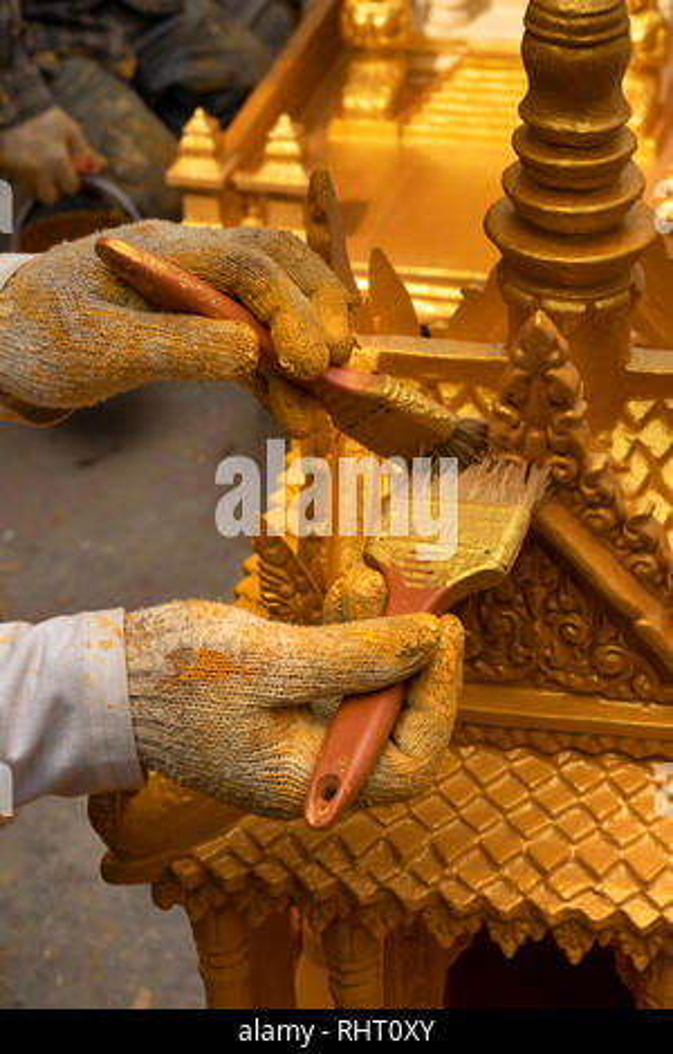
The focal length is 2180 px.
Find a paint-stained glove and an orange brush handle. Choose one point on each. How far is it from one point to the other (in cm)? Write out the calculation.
Paint-stained glove: at (283, 700), depth ≈ 84.8 cm
Orange brush handle: at (211, 306), depth ≈ 89.1 cm
Difference in the image plane ≈ 16.1 cm
Depth difference = 89.1 - 84.8 = 4.3 cm
Straight-line distance = √(difference in the image plane² + depth difference²) = √(16.1² + 4.3²) = 16.7 cm
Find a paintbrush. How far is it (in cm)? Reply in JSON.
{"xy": [335, 389], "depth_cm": 88.7}
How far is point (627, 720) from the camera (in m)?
0.95
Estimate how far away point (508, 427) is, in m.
0.90
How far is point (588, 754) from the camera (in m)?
0.97
